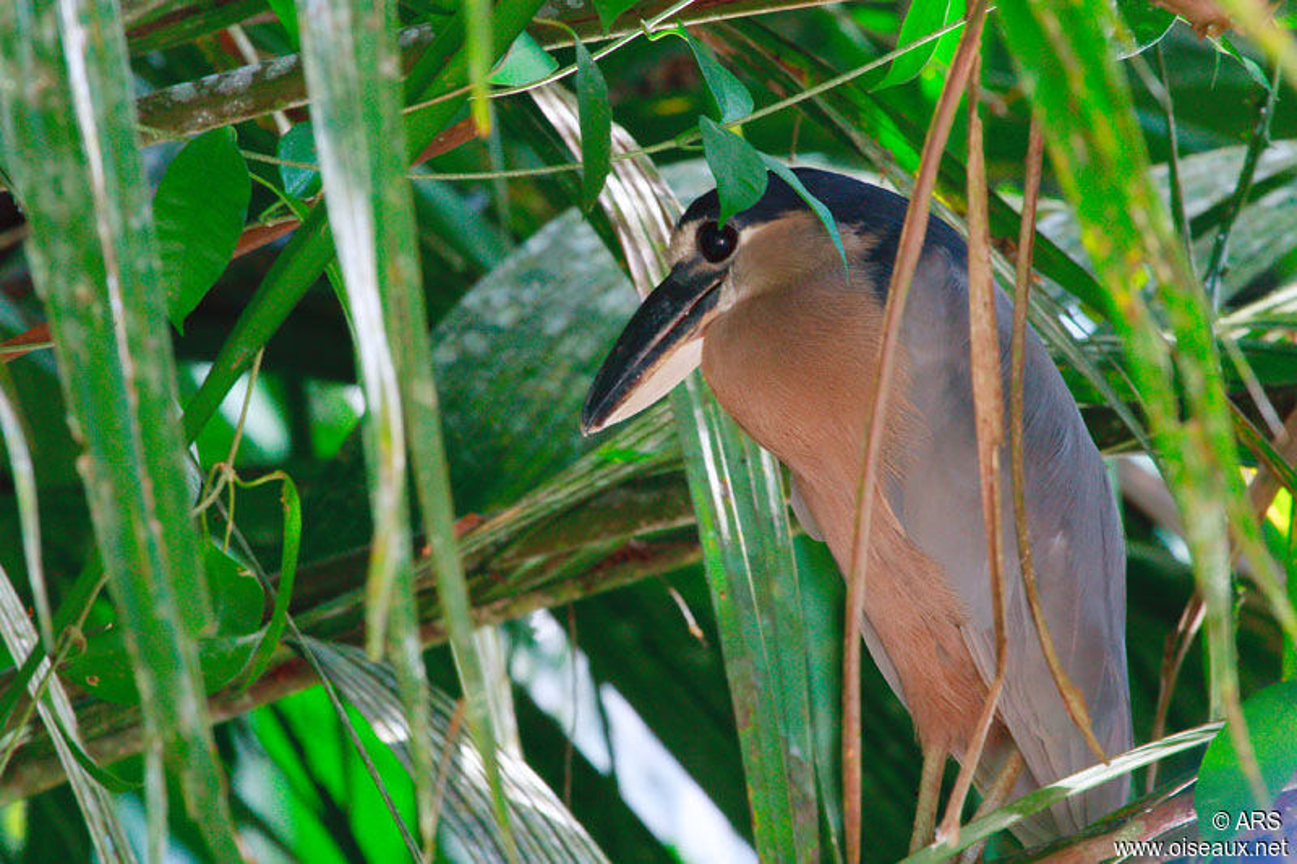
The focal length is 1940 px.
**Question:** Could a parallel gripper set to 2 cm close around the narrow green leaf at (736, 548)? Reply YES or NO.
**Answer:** NO

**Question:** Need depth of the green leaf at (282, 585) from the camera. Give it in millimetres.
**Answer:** About 801 mm

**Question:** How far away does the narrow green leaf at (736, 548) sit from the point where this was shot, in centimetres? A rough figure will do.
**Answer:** About 91 cm

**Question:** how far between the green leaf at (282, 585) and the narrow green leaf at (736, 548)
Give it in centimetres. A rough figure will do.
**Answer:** About 22 cm

